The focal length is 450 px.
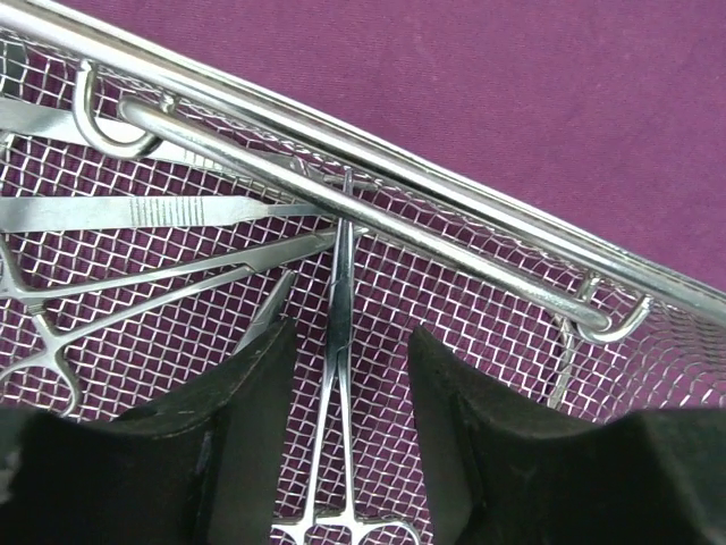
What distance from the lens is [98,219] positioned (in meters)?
0.14

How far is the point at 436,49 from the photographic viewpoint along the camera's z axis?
0.14 metres

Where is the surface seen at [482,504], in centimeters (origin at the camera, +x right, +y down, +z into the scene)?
(1.7, 3.1, 6.0)

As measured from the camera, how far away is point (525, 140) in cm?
15.0

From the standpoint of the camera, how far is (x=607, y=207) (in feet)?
0.52

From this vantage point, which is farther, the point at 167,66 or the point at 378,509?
the point at 378,509

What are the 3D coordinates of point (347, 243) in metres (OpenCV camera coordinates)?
(-0.002, -0.010, 0.145)

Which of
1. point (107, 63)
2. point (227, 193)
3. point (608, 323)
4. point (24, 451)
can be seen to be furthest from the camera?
point (227, 193)

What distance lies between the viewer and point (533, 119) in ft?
0.49

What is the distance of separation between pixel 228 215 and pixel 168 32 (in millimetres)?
57

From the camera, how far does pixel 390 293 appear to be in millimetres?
155

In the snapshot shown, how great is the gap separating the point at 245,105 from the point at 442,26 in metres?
0.09

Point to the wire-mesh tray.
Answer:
(477,308)

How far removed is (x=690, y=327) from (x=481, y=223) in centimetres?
9.3

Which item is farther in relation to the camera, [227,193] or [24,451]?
[227,193]

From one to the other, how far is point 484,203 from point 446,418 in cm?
4.0

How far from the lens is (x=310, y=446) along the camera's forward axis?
16.5 centimetres

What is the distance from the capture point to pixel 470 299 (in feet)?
0.52
